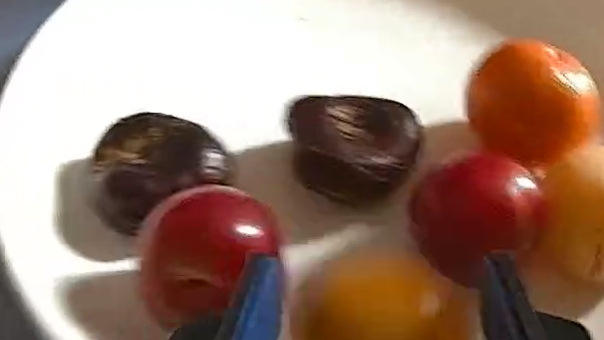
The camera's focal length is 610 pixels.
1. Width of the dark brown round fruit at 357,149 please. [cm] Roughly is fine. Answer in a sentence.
The width of the dark brown round fruit at 357,149 is 4 cm.
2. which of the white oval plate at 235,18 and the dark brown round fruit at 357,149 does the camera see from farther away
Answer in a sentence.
Of the pair the white oval plate at 235,18 and the dark brown round fruit at 357,149, the one farther out is the white oval plate.
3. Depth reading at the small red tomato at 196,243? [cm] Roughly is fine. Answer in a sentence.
The small red tomato at 196,243 is at a depth of 14 cm.
